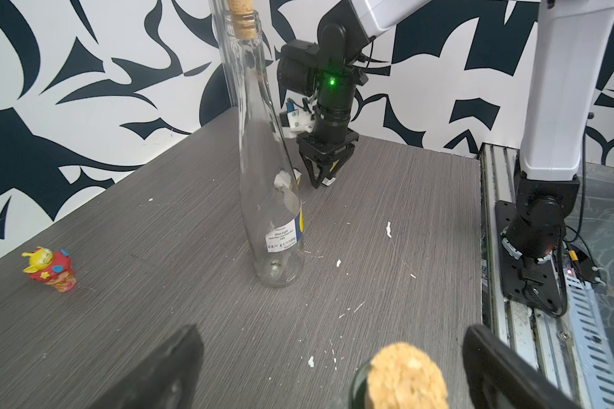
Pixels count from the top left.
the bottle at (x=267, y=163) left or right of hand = left
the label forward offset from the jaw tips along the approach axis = 21.1 cm
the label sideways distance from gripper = left: 5.3 cm
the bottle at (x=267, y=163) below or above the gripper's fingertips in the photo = above
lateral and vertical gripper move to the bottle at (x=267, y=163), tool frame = left: 6.4 cm, down: 2.3 cm
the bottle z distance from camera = 29.3 cm
